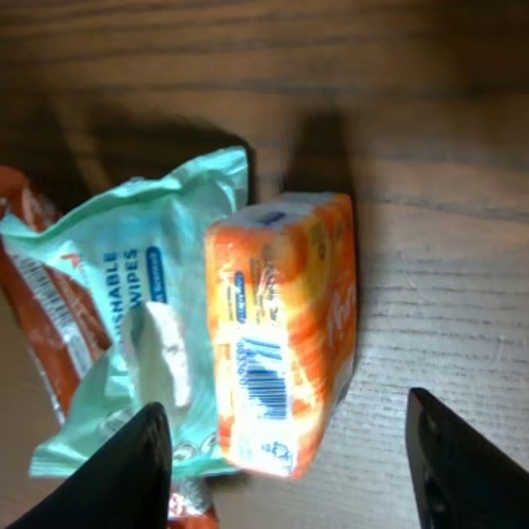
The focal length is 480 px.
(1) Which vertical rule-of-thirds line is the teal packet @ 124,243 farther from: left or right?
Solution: right
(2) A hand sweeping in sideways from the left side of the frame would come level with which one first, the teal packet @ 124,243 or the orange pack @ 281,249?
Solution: the teal packet
